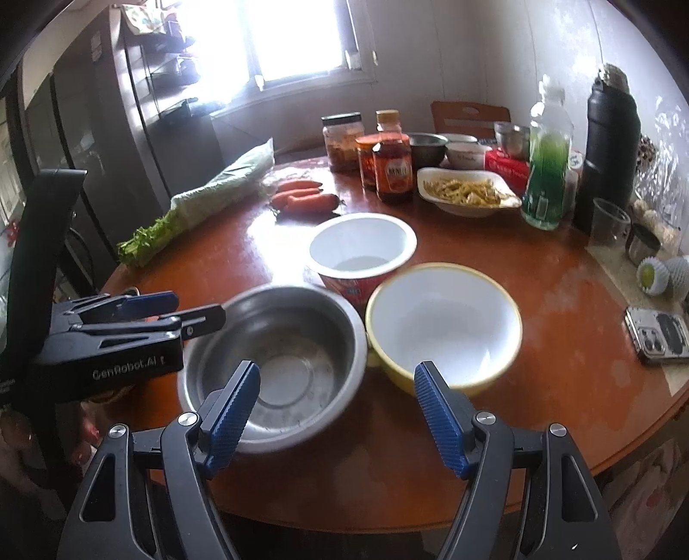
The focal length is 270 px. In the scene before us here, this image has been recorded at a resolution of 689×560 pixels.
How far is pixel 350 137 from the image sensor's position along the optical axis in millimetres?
529

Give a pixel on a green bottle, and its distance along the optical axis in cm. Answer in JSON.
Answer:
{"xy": [547, 181], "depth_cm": 26.1}

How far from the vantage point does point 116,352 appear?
0.277ft

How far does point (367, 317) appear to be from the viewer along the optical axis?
7.17 inches

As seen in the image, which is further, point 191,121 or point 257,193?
point 191,121

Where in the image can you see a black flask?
(607, 142)

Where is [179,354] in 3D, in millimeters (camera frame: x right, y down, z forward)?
(-80, 30, 113)

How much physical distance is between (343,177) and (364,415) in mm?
511

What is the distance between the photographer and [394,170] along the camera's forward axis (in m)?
0.37

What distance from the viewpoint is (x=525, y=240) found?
0.972ft

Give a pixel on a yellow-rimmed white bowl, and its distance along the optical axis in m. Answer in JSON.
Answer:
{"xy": [444, 323], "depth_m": 0.212}

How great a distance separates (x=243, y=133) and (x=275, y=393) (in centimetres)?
149.1

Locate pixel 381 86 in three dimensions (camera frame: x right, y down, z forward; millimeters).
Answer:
(216, -1076, 1055)

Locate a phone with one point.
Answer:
[659, 334]

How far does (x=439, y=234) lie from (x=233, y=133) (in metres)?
1.41

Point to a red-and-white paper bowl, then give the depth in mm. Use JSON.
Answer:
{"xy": [362, 250], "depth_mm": 298}

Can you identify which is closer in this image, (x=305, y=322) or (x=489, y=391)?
(x=489, y=391)

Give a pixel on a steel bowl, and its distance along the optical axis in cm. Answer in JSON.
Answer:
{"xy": [276, 362], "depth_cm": 22.1}

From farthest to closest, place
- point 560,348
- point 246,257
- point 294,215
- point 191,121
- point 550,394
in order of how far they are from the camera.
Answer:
1. point 191,121
2. point 294,215
3. point 246,257
4. point 560,348
5. point 550,394

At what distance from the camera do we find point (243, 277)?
1.068 ft

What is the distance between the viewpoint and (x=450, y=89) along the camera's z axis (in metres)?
1.02

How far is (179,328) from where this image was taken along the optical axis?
0.13 metres

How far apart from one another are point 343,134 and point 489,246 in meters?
0.42
